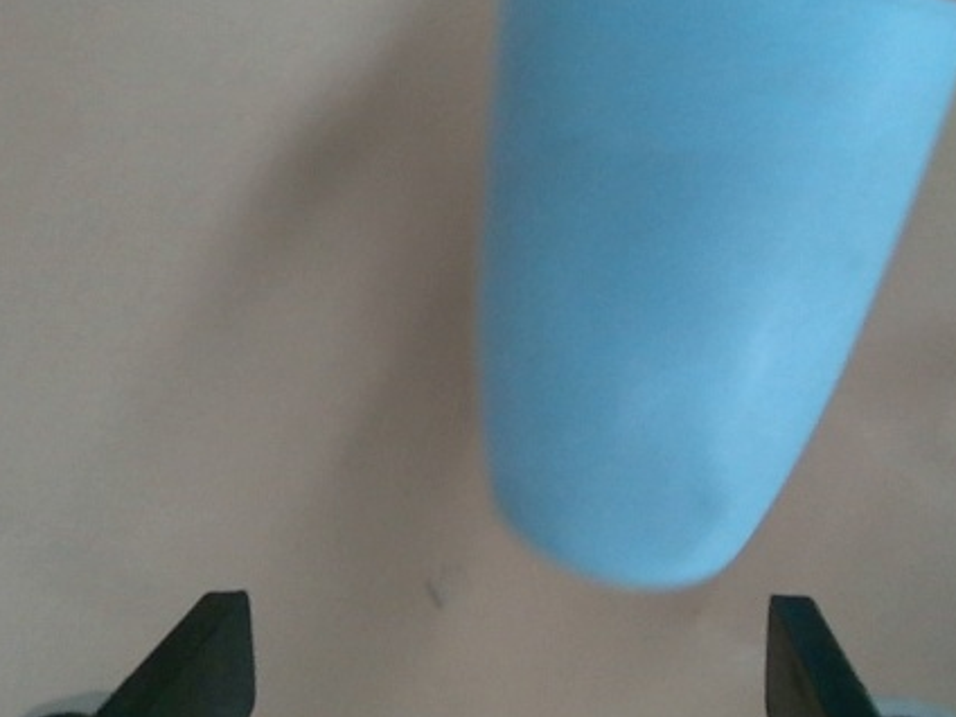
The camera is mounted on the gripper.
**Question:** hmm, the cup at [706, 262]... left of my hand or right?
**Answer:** right

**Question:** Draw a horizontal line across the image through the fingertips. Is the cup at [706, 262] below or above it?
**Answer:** above

